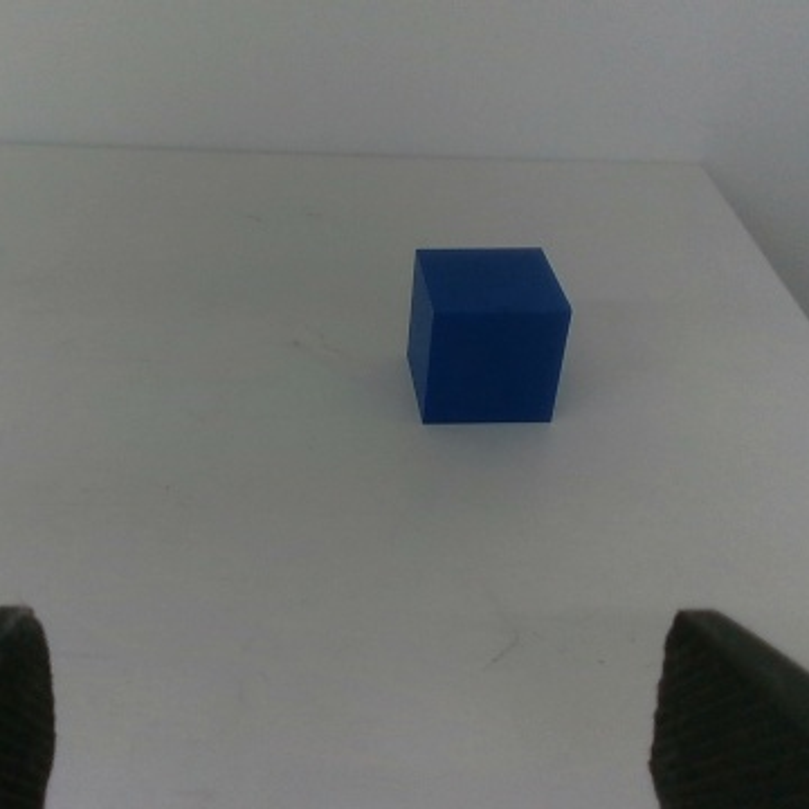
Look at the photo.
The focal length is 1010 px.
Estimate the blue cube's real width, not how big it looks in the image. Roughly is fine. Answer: 61 millimetres
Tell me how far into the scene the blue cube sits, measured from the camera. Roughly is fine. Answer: 375 millimetres
